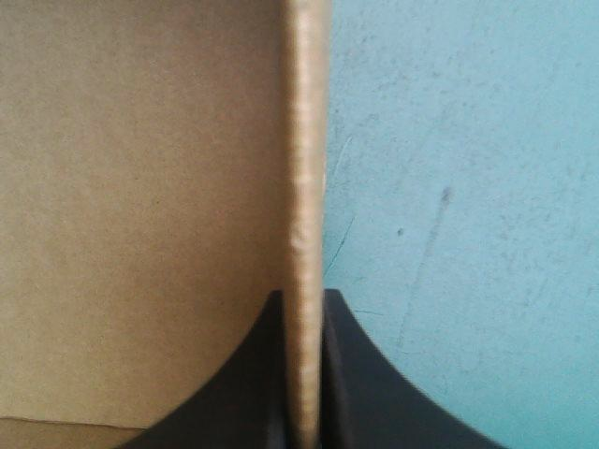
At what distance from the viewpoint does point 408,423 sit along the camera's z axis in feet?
0.214

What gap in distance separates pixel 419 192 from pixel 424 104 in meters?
0.056

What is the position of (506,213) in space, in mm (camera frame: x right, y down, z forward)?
(134, 7, 300)

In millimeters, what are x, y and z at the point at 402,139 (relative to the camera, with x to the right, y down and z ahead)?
(67, -40, 297)

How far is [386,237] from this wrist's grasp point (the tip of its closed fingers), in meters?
0.184

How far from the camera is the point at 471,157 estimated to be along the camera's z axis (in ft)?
0.980

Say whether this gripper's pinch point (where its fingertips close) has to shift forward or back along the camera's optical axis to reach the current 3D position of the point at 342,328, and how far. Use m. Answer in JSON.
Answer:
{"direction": "back", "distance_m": 0.024}

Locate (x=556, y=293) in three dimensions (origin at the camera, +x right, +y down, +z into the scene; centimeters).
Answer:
(16.7, 5.8, 30.1)

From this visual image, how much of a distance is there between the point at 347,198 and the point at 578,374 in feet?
0.618

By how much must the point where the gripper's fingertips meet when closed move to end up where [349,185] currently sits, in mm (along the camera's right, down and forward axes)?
(31, -43, 174)

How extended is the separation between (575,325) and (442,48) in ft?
0.650

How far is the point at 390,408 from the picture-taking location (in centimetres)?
7.0

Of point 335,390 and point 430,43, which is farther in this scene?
point 430,43

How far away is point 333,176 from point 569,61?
168mm

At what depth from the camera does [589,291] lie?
302mm

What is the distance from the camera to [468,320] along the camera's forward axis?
11.82 inches

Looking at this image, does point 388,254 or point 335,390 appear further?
point 388,254

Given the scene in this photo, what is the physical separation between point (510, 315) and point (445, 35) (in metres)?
0.185

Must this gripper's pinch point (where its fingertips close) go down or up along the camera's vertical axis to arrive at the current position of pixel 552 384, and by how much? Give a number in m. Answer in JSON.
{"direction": "down", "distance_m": 0.085}

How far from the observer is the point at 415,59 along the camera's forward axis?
0.968 feet

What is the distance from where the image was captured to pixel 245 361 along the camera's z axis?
8.4 centimetres

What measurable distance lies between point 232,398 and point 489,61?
0.287 m

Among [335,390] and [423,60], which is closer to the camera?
[335,390]

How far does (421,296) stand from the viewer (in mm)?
300

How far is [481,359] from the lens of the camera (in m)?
0.300
